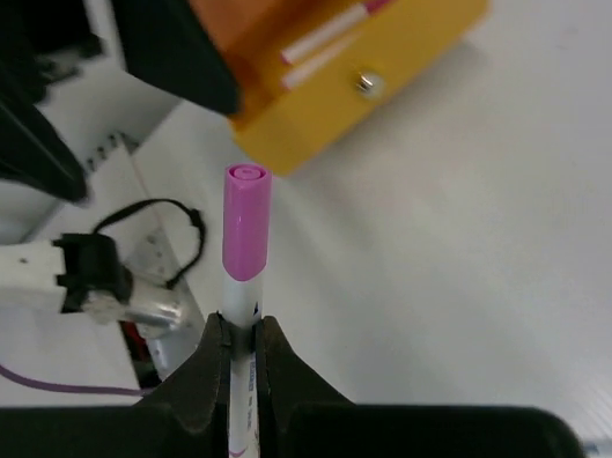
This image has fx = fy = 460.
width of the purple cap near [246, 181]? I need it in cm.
1.2
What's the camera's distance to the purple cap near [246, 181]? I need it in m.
0.112
